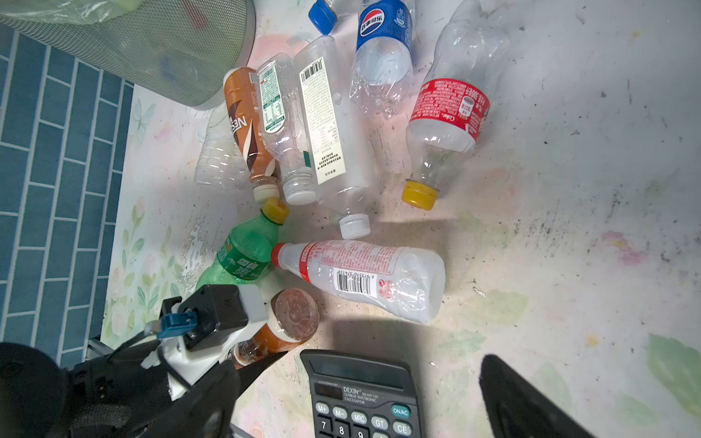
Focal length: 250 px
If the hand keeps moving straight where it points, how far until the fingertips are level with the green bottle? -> That'd be 0.187 m.
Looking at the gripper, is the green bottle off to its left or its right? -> The answer is left.
